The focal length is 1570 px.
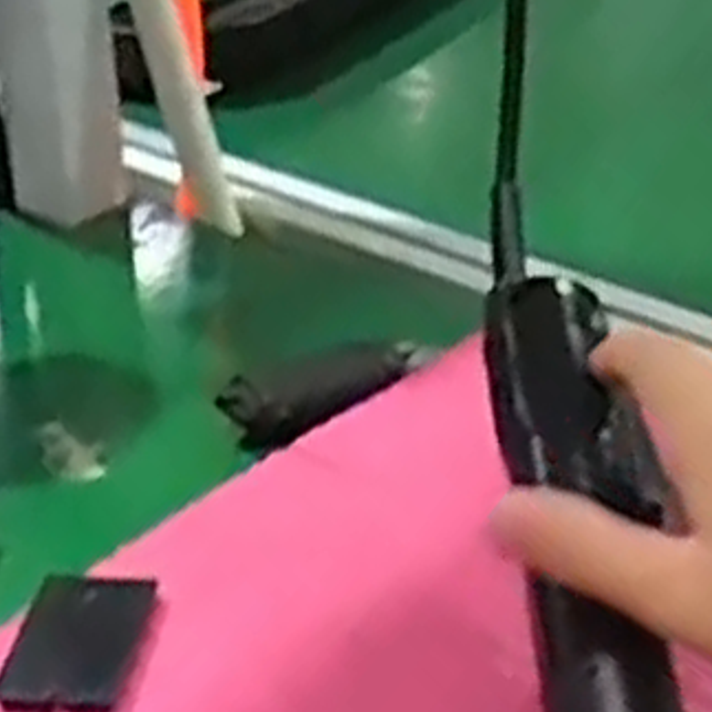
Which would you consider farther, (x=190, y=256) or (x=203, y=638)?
(x=190, y=256)

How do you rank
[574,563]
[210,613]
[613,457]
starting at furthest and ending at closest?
[210,613]
[613,457]
[574,563]

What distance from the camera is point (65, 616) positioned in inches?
18.78

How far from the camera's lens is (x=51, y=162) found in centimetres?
73.1

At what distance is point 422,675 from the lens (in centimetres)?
45.0

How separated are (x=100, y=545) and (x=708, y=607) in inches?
9.41

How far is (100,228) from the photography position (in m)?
0.763

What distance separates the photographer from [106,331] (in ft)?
2.328

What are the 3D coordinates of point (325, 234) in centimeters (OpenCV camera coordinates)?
(-1.4, -5.7, 73.4)

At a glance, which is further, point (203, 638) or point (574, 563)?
point (203, 638)

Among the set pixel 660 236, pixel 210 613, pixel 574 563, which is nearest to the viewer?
pixel 574 563

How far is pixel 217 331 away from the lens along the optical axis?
70.7cm

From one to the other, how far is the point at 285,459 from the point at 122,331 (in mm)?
184

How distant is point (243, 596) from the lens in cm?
48.5

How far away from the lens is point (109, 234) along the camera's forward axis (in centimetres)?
76.5

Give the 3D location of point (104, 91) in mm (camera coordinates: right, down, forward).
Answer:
(-116, -122, 725)

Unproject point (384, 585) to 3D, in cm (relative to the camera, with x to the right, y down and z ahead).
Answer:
(0.9, 7.1, 48.6)

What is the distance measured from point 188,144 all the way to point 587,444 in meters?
0.365

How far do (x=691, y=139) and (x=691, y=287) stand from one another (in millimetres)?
193

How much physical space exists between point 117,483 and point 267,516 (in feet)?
0.217

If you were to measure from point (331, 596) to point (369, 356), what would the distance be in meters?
0.130

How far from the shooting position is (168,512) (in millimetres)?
541

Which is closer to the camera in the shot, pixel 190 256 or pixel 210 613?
pixel 210 613
